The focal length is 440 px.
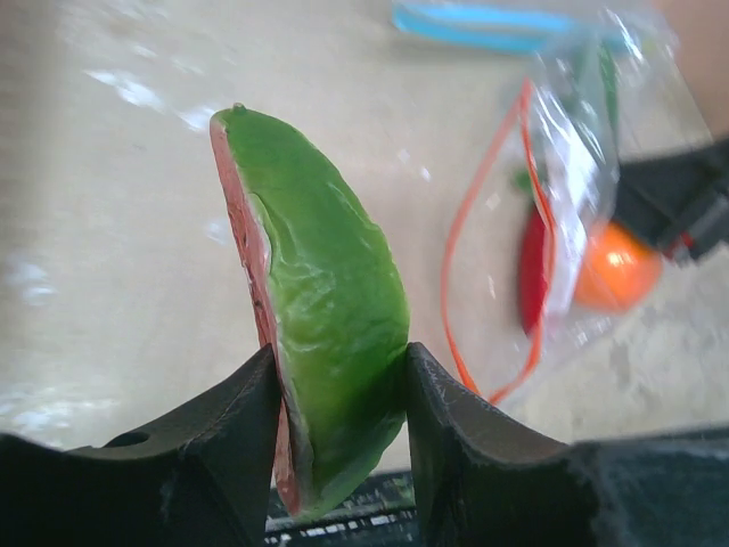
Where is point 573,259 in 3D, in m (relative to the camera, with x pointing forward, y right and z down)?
(0.275, 0.127, -0.011)

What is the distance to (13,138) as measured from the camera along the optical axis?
24.0 cm

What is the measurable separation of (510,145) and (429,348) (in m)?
0.172

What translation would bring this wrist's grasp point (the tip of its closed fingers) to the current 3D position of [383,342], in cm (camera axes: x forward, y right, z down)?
(-2.4, 1.2, -0.7)

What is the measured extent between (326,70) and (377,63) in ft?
0.124

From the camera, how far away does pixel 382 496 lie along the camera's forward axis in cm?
34.7

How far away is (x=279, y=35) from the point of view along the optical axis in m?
0.281

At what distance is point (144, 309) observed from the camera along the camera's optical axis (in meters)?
0.273

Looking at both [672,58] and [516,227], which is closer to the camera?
[516,227]

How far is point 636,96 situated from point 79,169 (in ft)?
1.439

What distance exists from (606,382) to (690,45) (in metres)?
0.309

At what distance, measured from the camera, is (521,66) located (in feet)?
1.132

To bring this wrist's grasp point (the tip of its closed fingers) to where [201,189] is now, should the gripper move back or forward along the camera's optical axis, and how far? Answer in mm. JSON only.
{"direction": "forward", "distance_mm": 128}

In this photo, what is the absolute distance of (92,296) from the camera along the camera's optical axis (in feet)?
0.860

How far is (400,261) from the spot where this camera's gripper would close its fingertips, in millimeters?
187

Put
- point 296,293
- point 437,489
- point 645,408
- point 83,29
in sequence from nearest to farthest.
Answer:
point 437,489
point 296,293
point 83,29
point 645,408

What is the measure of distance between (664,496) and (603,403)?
17.73 inches

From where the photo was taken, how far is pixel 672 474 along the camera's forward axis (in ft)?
0.102

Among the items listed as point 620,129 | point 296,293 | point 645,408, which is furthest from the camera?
point 645,408

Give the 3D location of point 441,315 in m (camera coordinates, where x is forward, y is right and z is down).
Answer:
(0.346, 0.055, 0.029)

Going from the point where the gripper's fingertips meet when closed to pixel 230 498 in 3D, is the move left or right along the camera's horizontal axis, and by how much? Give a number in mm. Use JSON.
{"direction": "left", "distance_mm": 18}

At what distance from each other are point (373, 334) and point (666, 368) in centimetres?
44.7

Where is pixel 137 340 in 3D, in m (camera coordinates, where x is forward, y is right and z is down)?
(0.273, -0.145, 0.039)

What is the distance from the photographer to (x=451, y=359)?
1.162ft

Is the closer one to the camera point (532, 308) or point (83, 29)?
point (83, 29)

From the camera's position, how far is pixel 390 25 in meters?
0.305

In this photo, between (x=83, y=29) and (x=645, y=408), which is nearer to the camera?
(x=83, y=29)
